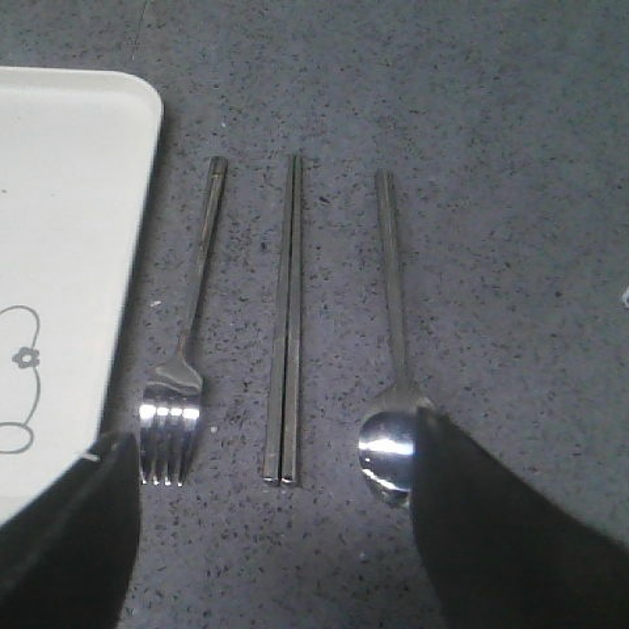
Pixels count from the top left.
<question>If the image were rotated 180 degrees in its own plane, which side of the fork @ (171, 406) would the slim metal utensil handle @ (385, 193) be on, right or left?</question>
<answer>left</answer>
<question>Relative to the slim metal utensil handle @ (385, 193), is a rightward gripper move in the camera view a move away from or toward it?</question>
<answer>toward</answer>
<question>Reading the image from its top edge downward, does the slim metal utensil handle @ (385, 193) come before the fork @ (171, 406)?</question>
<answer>yes</answer>
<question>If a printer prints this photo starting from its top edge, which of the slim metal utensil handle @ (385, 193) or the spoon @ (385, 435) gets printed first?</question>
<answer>the slim metal utensil handle</answer>
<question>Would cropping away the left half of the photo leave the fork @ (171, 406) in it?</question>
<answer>no</answer>
